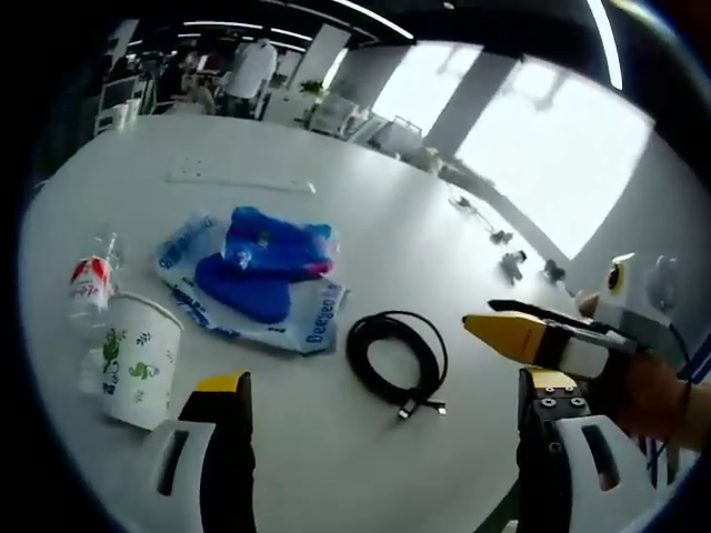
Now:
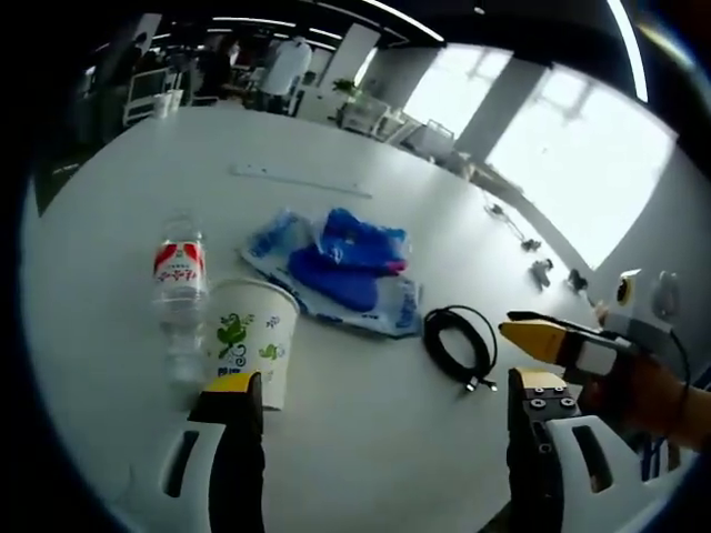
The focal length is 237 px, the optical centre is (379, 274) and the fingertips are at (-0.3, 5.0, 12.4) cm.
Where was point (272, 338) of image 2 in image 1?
[143, 356]
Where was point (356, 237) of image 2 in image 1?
[269, 237]
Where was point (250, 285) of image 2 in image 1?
[127, 300]
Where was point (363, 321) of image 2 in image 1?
[267, 335]
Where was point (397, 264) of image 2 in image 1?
[318, 266]
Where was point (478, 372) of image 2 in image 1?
[418, 393]
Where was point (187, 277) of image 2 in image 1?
[89, 292]
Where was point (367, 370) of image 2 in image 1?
[269, 392]
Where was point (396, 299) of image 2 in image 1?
[312, 307]
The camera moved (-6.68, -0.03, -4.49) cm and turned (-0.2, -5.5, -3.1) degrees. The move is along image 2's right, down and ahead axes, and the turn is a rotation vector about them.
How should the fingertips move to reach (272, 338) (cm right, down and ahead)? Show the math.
Same point in image 1: (143, 356)
Lens distortion: too large to triangulate
Depth ≈ 13.7 cm
Right of the camera ≈ -6.8 cm
Down from the camera ≈ 4.1 cm
Offset = (right, down, depth) − fingertips = (-6.8, 4.1, 13.7) − (-0.3, 5.0, 12.4) = (-6.5, -0.9, 1.3) cm
Between the fingers? no
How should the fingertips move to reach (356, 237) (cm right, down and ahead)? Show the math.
Same point in image 1: (269, 237)
Lens distortion: too large to triangulate
Depth ≈ 30.3 cm
Right of the camera = (x − centre x) × depth ÷ focal length = (356 − 379) × 30.3 ÷ 237 = -2.9 cm
Down from the camera = (y − centre y) × depth ÷ focal length = (237 − 274) × 30.3 ÷ 237 = -4.7 cm
Offset = (right, down, depth) − fingertips = (-2.9, -4.7, 30.3) − (-0.3, 5.0, 12.4) = (-2.6, -9.7, 17.9) cm
Between the fingers? no
